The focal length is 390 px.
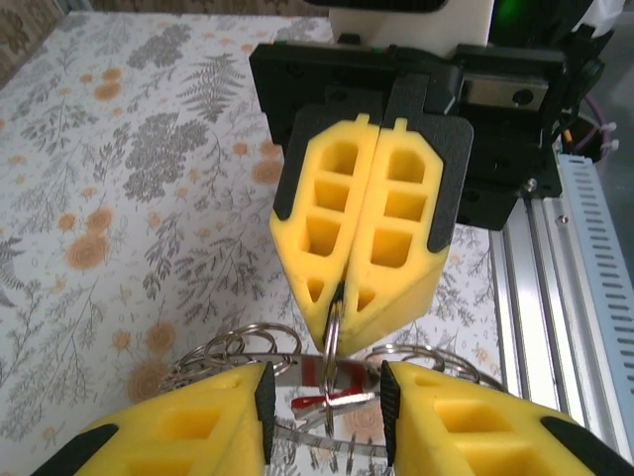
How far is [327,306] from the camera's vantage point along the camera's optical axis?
10.3cm

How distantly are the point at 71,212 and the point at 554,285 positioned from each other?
0.535m

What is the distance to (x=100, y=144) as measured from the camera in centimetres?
51.2

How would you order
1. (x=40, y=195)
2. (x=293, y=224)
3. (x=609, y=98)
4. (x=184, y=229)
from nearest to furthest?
(x=293, y=224) → (x=184, y=229) → (x=40, y=195) → (x=609, y=98)

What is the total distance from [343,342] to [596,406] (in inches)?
12.96

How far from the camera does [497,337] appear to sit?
351 millimetres

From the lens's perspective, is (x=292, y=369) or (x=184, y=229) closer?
(x=292, y=369)

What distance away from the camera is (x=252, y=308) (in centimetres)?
37.8

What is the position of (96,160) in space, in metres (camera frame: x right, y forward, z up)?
(-0.290, 0.497, 0.102)

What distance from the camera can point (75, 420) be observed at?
0.331m

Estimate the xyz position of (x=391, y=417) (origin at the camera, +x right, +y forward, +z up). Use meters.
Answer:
(0.015, 0.082, -0.038)

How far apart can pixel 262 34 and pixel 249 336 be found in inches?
19.81

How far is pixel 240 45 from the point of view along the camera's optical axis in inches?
24.23

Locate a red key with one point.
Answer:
(310, 403)

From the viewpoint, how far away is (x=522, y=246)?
401mm

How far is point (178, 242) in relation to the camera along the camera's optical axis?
423 millimetres

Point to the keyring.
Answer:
(243, 347)

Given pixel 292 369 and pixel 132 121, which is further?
pixel 132 121

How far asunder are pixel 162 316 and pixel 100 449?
0.346 m
